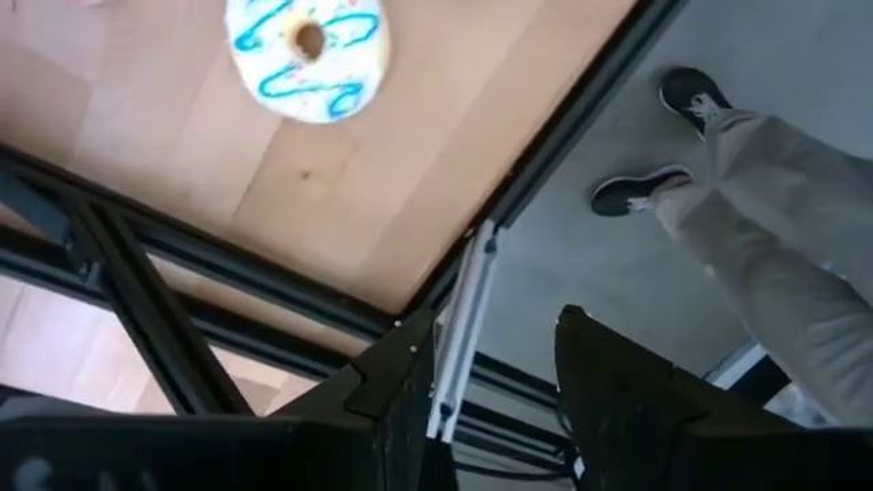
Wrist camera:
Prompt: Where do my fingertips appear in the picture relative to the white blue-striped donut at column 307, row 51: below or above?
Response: Below.

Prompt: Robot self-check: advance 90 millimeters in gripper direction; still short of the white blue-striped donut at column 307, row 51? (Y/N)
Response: Y.

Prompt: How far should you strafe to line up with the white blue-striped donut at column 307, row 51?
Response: 0.080 meters left.

